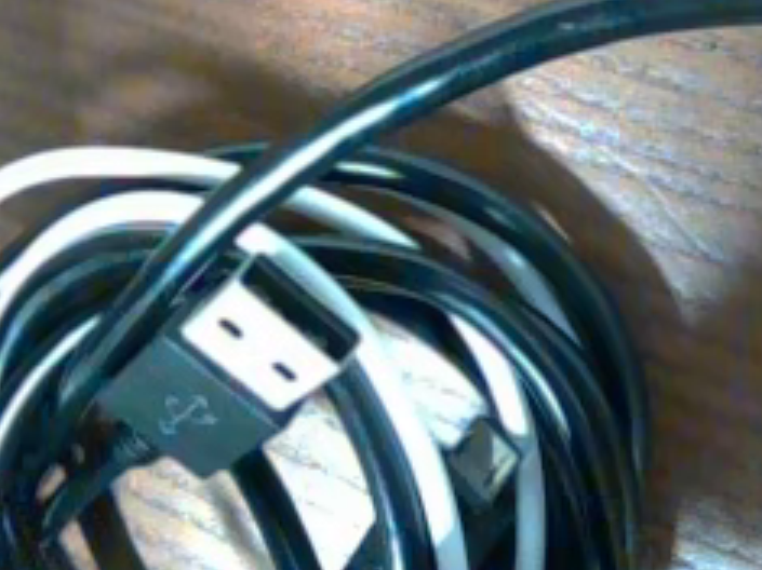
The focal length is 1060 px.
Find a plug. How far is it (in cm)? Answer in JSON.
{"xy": [209, 393], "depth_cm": 10.5}
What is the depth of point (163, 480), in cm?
13.3
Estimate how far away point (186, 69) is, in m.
0.13
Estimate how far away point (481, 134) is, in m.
0.12
